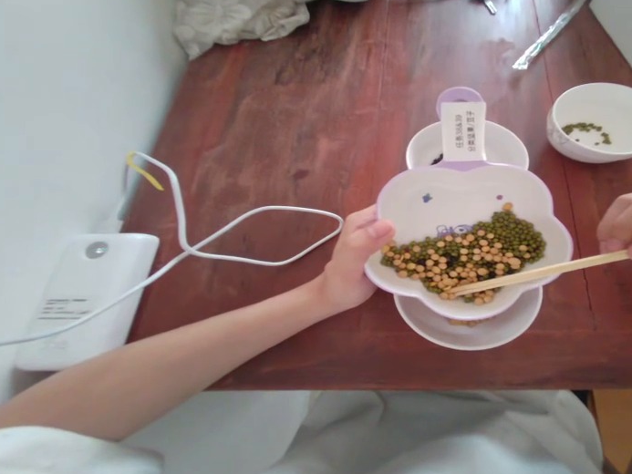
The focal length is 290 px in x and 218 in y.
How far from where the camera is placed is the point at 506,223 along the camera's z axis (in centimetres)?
19.2

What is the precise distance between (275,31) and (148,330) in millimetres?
492

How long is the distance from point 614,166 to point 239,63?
51.0cm

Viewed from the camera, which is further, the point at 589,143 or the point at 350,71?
the point at 350,71

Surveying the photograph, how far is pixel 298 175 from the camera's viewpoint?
0.349 m

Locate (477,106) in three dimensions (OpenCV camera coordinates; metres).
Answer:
(0.097, -0.110, 0.152)

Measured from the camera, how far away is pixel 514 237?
19.2 centimetres

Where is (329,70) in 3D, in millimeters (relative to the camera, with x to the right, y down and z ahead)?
(12, -293, 375)

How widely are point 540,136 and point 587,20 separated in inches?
11.30

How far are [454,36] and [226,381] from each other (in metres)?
0.594

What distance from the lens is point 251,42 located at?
41.8 centimetres

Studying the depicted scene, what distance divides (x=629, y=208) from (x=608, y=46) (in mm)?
419

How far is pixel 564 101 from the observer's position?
0.214m

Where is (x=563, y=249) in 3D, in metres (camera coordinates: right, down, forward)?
(0.168, 0.016, 0.162)

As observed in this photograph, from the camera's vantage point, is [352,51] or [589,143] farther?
[352,51]

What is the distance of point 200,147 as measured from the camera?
1.310 ft

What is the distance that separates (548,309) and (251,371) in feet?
0.938

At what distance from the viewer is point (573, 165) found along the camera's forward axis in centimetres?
24.6

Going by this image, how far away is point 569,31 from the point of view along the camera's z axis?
274 mm

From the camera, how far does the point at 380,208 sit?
190mm
